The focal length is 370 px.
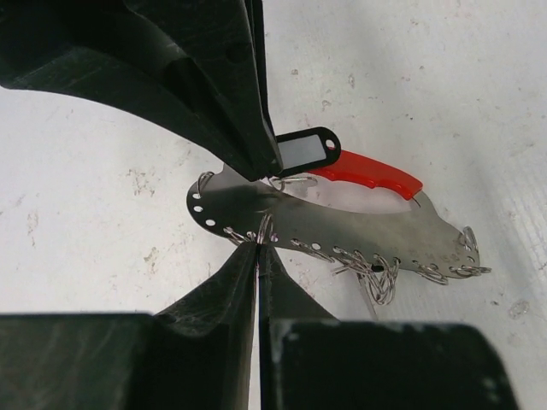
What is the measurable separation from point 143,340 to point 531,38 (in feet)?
0.889

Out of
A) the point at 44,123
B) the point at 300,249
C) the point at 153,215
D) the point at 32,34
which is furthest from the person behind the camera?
the point at 44,123

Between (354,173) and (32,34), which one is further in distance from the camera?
(354,173)

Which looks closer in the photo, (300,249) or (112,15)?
(112,15)

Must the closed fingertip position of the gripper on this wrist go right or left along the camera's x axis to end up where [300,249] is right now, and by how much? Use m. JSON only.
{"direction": "right", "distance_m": 0.019}

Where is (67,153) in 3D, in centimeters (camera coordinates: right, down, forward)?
(-20.4, -5.1, 36.5)

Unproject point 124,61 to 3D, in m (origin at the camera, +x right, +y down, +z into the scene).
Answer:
(-0.038, -0.036, 0.094)

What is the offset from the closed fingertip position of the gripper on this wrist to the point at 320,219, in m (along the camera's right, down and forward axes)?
(0.030, -0.012, 0.038)

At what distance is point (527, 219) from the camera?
0.205 m

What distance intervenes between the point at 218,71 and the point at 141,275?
23.6 cm

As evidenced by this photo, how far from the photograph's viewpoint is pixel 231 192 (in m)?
0.177

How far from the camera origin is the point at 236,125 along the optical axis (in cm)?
13.7

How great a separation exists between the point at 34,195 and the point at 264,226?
1.026 ft

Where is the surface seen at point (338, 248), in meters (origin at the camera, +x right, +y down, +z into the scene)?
(0.031, 0.021, 0.178)

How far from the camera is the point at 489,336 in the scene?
20.3 centimetres

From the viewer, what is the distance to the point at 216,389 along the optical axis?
58 millimetres

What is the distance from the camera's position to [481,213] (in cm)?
21.4

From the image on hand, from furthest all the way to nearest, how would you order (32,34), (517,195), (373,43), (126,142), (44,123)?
(44,123), (126,142), (373,43), (517,195), (32,34)

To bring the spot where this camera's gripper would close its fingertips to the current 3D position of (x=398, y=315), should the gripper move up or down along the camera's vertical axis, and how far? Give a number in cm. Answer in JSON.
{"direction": "down", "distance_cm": 4.8}

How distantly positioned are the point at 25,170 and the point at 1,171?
4.2cm

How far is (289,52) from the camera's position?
0.926 feet

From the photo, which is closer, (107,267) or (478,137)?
(478,137)

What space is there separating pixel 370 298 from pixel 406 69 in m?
0.151

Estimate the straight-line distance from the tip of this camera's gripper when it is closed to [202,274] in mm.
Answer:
145

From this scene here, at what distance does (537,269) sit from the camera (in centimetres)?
19.9

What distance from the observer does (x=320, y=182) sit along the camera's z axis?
25.1 cm

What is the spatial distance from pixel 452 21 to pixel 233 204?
189 millimetres
